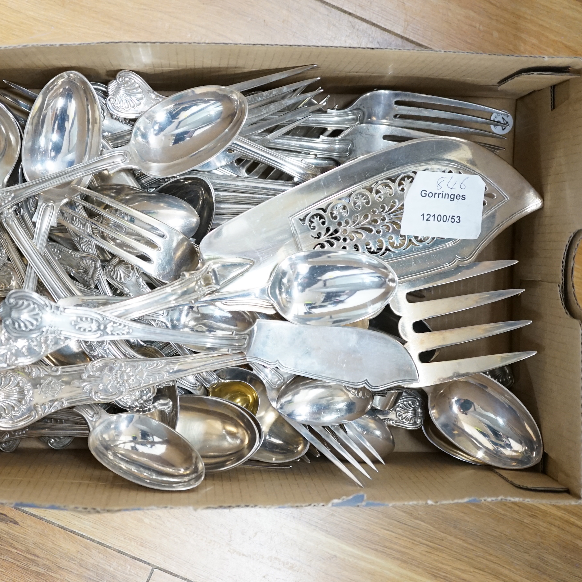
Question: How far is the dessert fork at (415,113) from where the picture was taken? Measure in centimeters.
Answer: About 32.6 centimeters

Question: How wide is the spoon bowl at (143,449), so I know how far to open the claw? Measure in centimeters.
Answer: About 3.3 centimeters

